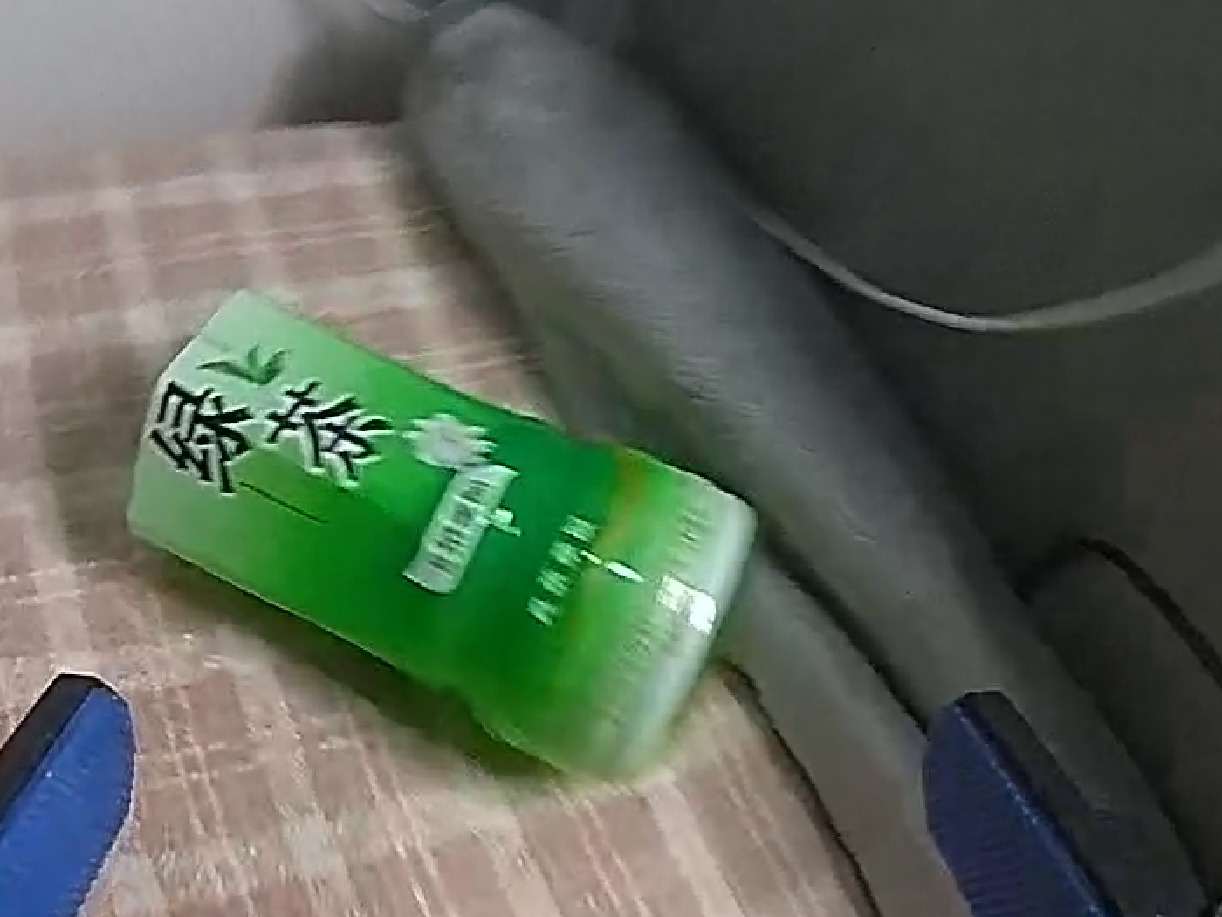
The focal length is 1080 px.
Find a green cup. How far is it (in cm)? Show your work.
Location: (444, 533)
Edge pixels: (150, 400), (707, 660)
Size in pixels = √((707 - 150)² + (660 - 400)²) = 615 px
True size ≈ 11.5 cm
Depth = focal length · true size / size in pixels = 1080 · 11.5 / 615 = 20.2 cm
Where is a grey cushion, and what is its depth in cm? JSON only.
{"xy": [1212, 280], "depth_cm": 17.4}
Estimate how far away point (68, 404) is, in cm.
25.7
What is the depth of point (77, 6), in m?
0.327
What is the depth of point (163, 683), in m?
0.219
